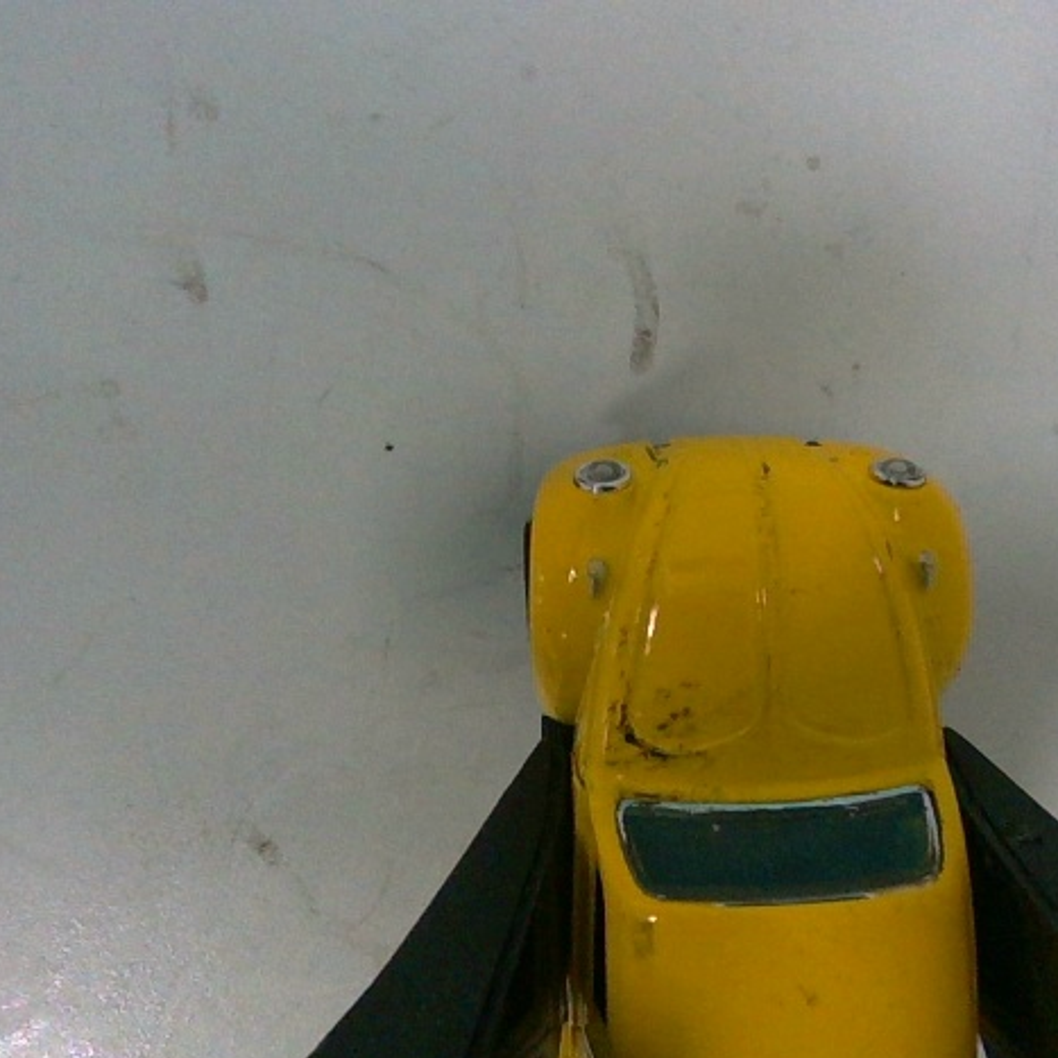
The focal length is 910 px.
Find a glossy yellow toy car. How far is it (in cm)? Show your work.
Position in the image: (753, 601)
Opposite edges: (573, 765), (942, 761)
Apparent span = √((942 - 573)² + (765 - 761)²) = 369 px
True span ≈ 3.4 cm
Distance from the camera = focal length × true span / apparent span = 910 × 3.4 / 369 = 8.4 cm
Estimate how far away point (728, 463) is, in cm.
8.8
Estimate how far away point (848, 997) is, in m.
0.07
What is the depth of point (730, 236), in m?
0.11
